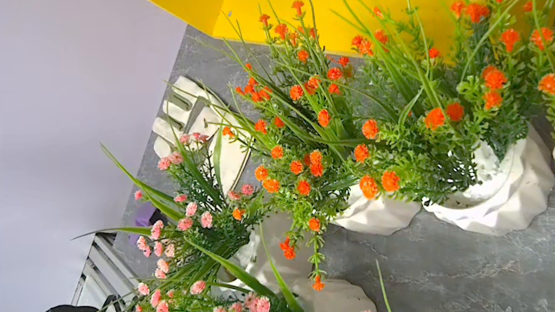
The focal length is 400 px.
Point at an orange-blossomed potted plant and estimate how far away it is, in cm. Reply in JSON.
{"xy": [452, 148], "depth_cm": 21.0}
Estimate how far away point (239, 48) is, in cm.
59.7
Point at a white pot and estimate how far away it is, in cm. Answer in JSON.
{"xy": [496, 206], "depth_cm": 24.9}
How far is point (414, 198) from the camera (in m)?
0.213
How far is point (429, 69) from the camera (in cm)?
21.0
